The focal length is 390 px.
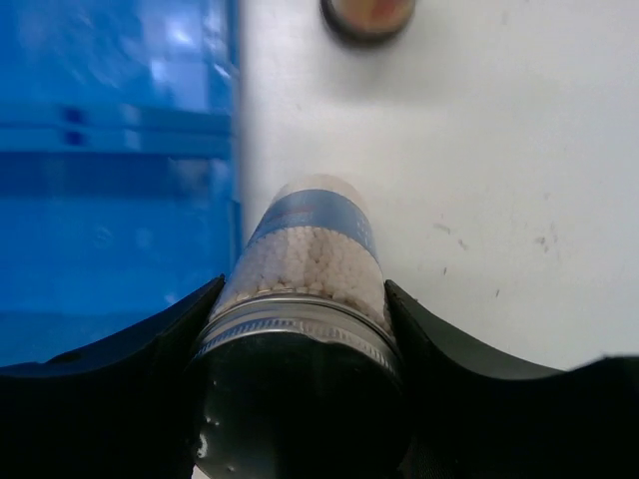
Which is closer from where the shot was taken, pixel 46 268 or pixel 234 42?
pixel 234 42

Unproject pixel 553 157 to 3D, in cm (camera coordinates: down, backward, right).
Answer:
(-7.1, -30.9, 18.7)

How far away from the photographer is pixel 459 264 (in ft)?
1.064

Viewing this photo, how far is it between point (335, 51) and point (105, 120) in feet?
0.572

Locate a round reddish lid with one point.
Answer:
[368, 12]

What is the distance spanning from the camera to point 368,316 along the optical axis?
0.331 feet

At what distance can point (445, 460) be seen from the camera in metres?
0.077

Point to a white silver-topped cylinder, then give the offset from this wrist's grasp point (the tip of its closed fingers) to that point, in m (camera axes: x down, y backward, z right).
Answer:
(313, 254), offset (-0.014, 0.028, 0.004)

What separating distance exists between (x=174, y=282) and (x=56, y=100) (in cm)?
15.9

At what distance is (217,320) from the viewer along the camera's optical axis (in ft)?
0.319

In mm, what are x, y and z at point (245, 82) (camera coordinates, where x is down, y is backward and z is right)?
(-121, -289, -55)

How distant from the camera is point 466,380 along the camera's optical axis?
0.065 metres

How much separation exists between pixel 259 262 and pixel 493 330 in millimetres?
285

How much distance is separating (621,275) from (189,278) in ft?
1.199

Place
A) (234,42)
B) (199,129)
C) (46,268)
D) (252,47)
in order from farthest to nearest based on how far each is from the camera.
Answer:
(46,268), (252,47), (234,42), (199,129)

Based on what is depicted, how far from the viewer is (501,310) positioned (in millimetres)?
335

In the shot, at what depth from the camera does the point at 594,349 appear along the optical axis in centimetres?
34.6

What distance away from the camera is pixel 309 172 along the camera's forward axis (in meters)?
0.304

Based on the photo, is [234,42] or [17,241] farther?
[17,241]
